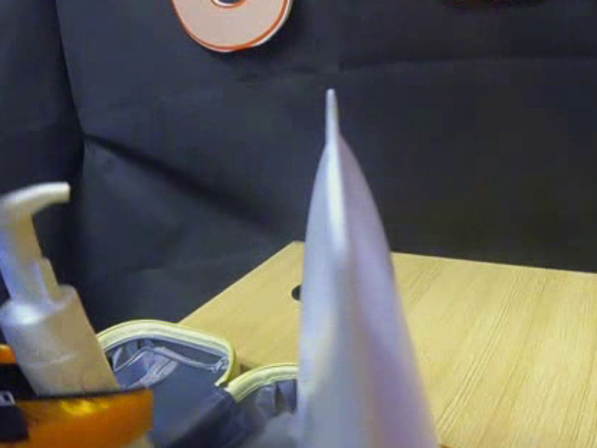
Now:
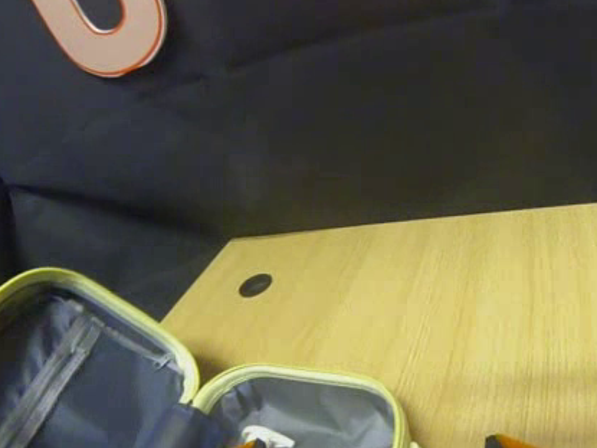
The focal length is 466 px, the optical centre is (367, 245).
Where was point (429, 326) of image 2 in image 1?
[480, 367]
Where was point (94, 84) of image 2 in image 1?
[200, 54]
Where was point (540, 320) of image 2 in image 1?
[594, 382]
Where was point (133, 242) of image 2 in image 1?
[195, 220]
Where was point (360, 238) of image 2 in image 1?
[427, 266]
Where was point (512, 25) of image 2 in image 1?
out of view
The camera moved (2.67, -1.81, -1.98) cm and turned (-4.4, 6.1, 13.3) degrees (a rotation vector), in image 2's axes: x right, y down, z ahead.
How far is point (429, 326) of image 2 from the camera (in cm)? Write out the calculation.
Same point in image 1: (480, 367)
Lens distortion: too large to triangulate
Depth by eye ≈ 50.8 cm
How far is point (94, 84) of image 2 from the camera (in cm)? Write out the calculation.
Same point in image 1: (200, 54)
Lens distortion: too large to triangulate
Depth by eye ≈ 58.7 cm
